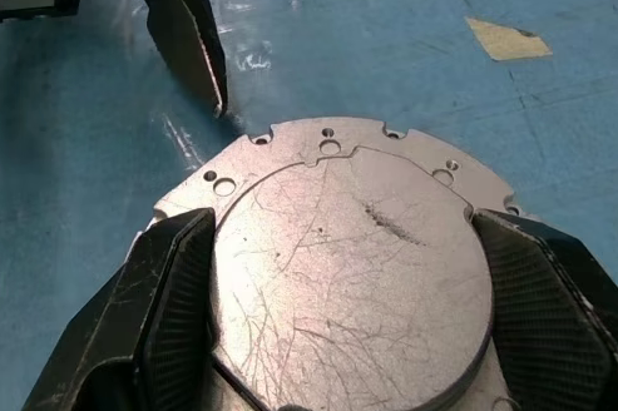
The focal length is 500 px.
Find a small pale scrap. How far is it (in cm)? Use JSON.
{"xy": [505, 43], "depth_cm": 19.5}
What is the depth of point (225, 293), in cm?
9.0
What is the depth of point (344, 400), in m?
0.076
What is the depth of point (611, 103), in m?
0.173
